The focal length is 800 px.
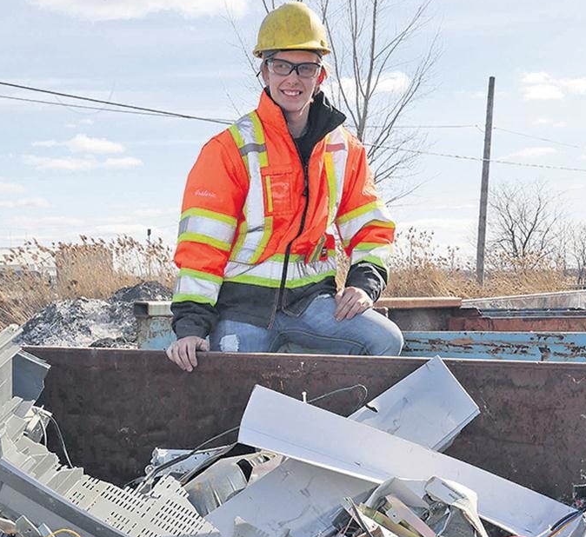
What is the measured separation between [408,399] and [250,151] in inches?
46.0

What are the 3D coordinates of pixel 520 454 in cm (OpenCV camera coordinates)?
(76, 62, 269)

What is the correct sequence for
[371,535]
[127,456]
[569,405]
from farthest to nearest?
[127,456], [569,405], [371,535]

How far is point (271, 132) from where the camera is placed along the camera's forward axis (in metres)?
3.21

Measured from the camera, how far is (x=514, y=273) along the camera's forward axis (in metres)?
13.1

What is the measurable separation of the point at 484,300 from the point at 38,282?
222 inches

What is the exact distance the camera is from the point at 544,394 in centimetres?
265

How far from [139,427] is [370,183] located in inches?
57.2

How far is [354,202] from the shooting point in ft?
11.5

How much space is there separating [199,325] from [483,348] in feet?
4.68

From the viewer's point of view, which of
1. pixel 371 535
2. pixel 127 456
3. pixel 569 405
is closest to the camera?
pixel 371 535

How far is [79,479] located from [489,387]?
54.2 inches

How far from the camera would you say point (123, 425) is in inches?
122

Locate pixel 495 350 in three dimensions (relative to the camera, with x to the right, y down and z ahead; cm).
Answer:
(94, 38, 373)

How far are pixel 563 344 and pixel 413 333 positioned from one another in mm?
676

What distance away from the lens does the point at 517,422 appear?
2.69m

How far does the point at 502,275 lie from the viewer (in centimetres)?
1340

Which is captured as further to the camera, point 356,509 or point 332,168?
point 332,168

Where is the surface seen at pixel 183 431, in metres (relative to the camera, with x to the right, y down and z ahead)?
(-0.42, 0.62, 3.04)

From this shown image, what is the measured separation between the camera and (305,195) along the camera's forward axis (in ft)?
10.5

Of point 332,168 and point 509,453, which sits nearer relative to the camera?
point 509,453

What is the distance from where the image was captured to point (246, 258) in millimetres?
3207
